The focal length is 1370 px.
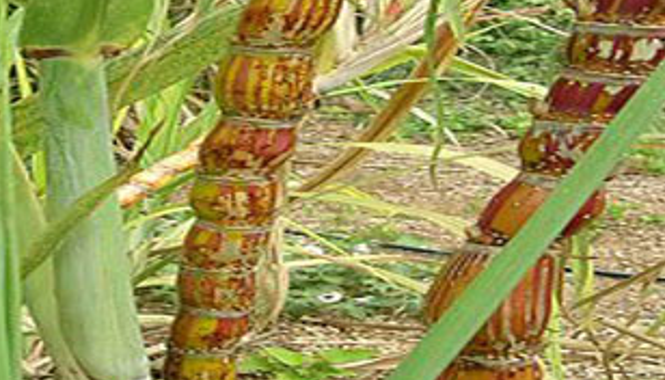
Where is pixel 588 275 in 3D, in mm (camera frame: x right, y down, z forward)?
(138, 46, 761)

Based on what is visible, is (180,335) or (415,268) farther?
(415,268)

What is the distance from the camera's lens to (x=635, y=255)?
1.86m

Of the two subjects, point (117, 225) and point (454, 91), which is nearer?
point (117, 225)

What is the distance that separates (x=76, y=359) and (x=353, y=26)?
68cm

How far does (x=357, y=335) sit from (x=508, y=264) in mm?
1055

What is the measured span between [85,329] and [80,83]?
0.26 feet

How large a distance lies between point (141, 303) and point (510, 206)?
95 cm

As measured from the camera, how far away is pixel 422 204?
6.76ft

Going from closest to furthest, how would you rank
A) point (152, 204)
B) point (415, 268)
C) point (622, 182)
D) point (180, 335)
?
point (180, 335) → point (152, 204) → point (415, 268) → point (622, 182)

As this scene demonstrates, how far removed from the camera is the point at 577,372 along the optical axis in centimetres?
126

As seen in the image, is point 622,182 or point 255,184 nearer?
point 255,184

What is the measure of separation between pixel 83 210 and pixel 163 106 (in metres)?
0.85

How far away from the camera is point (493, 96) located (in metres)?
3.17

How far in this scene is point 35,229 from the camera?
42 cm

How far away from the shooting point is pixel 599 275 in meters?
1.67

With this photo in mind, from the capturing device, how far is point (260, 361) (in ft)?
3.63

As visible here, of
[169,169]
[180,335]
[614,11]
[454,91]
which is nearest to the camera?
[614,11]

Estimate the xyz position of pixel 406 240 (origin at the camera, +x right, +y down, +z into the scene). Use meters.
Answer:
(0.10, 0.07, 1.80)

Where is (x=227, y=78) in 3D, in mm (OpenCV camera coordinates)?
(-35, -37, 460)

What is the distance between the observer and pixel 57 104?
1.44ft

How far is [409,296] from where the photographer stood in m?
1.55

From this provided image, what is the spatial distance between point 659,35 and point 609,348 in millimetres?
343
